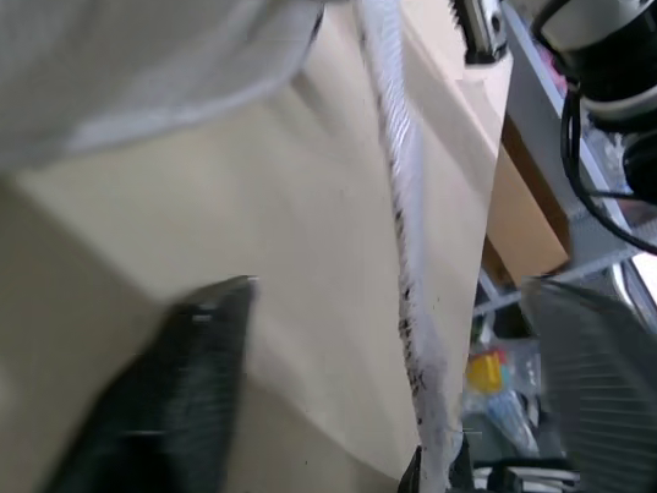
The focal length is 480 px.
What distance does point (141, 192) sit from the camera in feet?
0.327

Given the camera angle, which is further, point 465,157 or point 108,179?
point 465,157

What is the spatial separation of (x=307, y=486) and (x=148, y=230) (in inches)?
2.44

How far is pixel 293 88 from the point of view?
0.544 ft

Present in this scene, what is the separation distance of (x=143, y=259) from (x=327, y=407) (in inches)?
2.12

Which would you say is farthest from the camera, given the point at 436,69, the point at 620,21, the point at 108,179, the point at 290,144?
the point at 436,69

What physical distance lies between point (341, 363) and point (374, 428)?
1.9 centimetres

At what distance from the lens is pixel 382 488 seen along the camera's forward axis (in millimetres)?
117

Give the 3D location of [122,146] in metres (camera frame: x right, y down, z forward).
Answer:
(-0.041, -0.020, 0.099)

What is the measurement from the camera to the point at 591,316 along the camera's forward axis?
0.077 metres

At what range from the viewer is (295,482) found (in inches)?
3.83

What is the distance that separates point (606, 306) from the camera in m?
0.080

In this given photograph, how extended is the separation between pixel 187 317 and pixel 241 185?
0.052 meters

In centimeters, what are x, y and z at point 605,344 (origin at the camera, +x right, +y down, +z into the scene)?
(4.2, 1.5, 7.1)

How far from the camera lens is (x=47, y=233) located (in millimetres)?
82

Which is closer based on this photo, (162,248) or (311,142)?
(162,248)

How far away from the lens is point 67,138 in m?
0.088

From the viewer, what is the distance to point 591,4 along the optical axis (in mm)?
207

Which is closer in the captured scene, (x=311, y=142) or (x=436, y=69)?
(x=311, y=142)

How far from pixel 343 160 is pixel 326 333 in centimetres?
7.3

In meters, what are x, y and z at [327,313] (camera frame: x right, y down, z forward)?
(0.000, 0.018, 0.129)

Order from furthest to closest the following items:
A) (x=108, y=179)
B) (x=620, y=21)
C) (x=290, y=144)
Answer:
(x=620, y=21), (x=290, y=144), (x=108, y=179)

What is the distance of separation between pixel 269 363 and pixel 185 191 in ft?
0.140
